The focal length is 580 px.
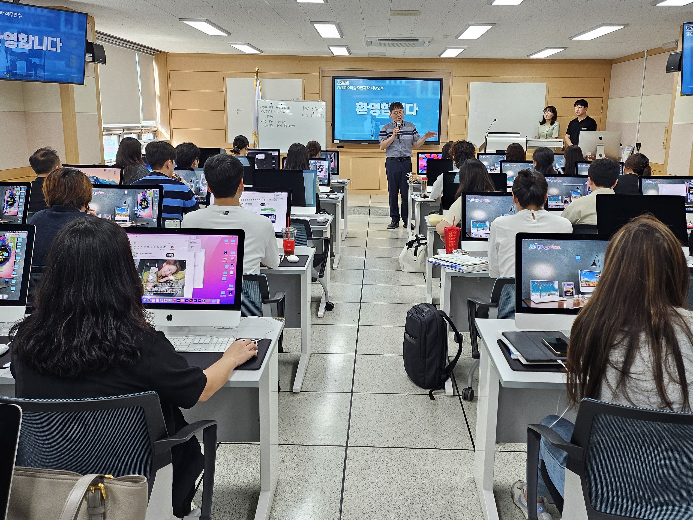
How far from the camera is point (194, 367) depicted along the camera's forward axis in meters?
1.64

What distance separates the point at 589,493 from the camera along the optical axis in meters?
1.52

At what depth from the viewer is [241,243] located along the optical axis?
2.26m

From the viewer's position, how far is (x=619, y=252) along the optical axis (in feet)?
5.22

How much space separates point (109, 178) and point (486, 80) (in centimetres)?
869

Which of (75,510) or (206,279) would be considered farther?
(206,279)

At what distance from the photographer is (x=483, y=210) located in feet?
13.1

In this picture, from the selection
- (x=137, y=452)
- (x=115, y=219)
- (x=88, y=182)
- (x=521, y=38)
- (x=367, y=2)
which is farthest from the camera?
(x=521, y=38)

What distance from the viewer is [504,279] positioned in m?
2.96

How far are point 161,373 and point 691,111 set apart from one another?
8.01 m

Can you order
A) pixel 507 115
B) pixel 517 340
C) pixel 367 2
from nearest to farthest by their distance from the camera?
1. pixel 517 340
2. pixel 367 2
3. pixel 507 115

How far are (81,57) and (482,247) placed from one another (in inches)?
207

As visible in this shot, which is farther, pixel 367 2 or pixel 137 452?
pixel 367 2

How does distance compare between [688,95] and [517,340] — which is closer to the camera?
[517,340]

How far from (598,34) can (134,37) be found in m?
7.12

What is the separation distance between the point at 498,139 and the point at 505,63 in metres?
3.56

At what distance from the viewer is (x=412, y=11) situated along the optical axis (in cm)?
697

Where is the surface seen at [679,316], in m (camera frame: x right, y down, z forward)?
(0.89, 0.15, 1.53)

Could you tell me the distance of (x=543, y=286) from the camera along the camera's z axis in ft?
7.67

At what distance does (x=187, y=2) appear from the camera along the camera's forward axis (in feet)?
21.7

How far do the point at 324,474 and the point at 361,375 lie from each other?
1056 mm

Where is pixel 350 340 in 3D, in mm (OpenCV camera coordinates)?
(31, 578, 4188)

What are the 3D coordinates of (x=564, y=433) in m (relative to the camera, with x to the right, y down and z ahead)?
(0.72, 0.57, 1.89)
